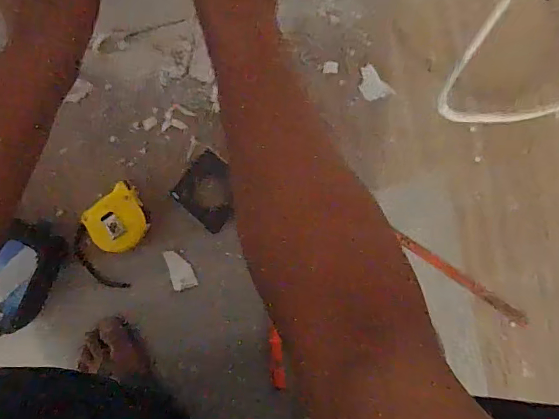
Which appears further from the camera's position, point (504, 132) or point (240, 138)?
point (504, 132)

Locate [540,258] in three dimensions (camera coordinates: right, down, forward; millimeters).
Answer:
(332, 66, 617)

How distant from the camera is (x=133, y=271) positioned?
0.583 meters

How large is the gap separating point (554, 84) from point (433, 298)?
0.292m

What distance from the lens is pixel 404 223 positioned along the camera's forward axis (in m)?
0.602

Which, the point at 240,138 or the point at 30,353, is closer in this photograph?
the point at 240,138

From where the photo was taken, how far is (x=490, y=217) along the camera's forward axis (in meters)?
0.606

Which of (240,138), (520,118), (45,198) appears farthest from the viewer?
(520,118)

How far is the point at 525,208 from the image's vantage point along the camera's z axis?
24.30 inches

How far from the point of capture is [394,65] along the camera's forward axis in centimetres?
58.8

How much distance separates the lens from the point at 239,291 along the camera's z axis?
58.2 centimetres

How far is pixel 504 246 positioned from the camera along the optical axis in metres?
0.618

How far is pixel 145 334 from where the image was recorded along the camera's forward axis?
58.1 centimetres

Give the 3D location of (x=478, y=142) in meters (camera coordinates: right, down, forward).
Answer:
(0.246, -0.083, 0.600)

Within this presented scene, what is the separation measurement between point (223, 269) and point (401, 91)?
32.6cm

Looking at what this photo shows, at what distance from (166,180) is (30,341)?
0.934 ft

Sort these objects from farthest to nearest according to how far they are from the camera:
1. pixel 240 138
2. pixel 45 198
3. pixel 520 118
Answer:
pixel 520 118 > pixel 45 198 > pixel 240 138

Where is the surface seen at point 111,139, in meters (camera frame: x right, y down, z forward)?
(-0.225, -0.093, 0.553)

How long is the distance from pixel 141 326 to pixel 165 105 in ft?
1.009

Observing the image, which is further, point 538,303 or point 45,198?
point 538,303

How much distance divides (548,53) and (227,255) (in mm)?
456

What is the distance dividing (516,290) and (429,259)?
11.9 centimetres

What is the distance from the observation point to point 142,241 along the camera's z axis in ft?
1.902
